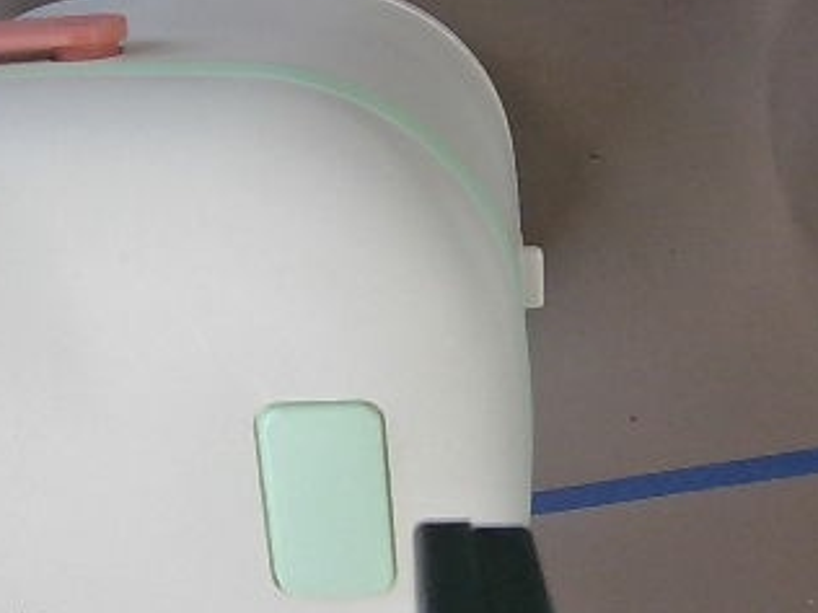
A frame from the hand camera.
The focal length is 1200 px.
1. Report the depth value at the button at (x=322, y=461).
It's 23.5 centimeters away.
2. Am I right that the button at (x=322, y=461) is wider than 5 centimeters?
No
